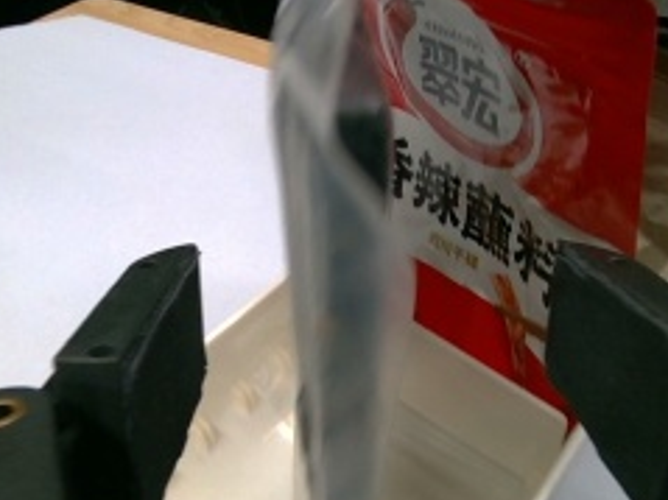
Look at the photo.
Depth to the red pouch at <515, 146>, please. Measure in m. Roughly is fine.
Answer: 0.18m
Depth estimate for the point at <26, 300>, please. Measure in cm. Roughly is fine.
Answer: 35cm
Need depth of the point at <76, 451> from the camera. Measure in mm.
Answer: 69mm
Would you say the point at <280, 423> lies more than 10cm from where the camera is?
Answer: yes
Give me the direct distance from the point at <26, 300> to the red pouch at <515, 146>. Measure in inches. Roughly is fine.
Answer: 12in
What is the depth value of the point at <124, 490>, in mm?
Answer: 70mm
